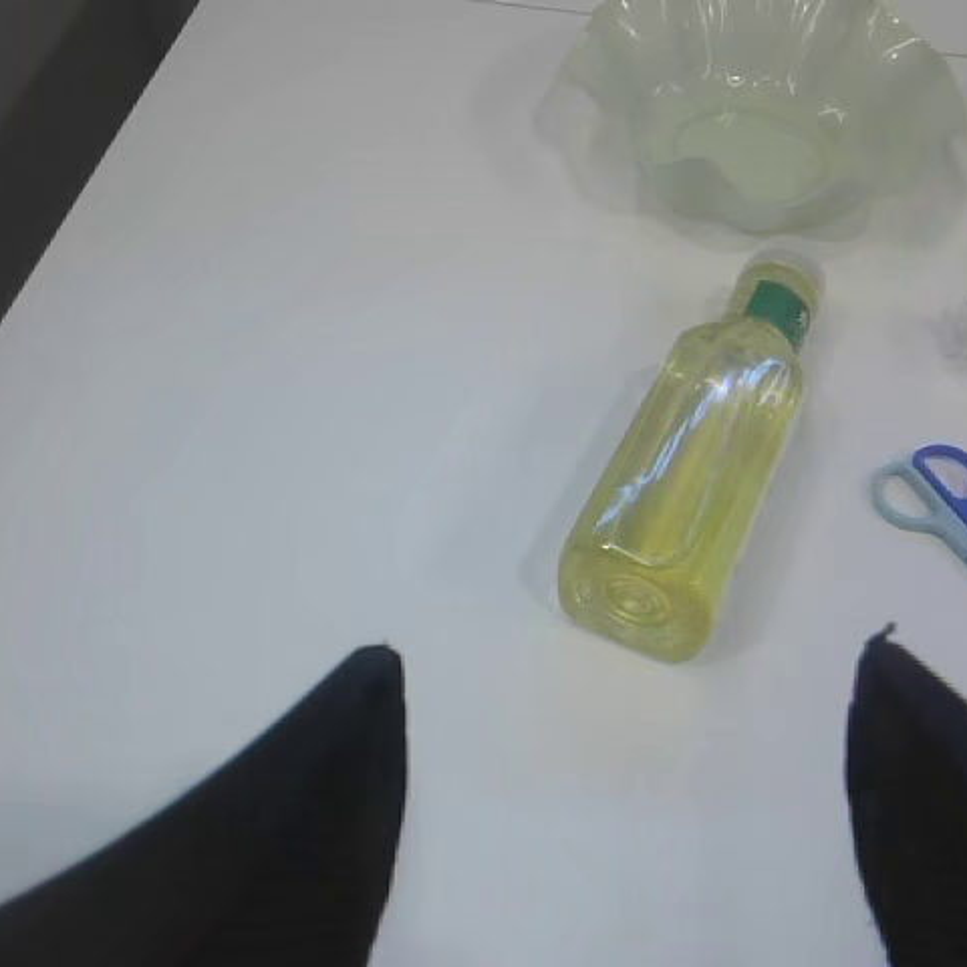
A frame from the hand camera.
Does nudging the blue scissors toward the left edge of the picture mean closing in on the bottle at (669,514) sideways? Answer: Yes.
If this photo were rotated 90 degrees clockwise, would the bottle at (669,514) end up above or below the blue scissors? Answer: Above.
